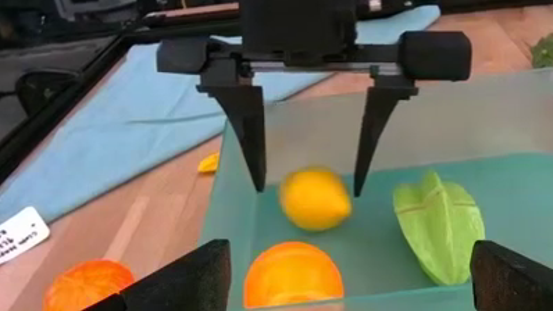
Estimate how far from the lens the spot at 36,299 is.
About 11.8 in from the camera.
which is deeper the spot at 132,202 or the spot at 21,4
Looks like the spot at 21,4.
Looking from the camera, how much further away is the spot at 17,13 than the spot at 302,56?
Approximately 128.5 in.
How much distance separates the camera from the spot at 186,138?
Roughly 17.4 in from the viewpoint.
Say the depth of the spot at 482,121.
Its depth is about 13.2 in.
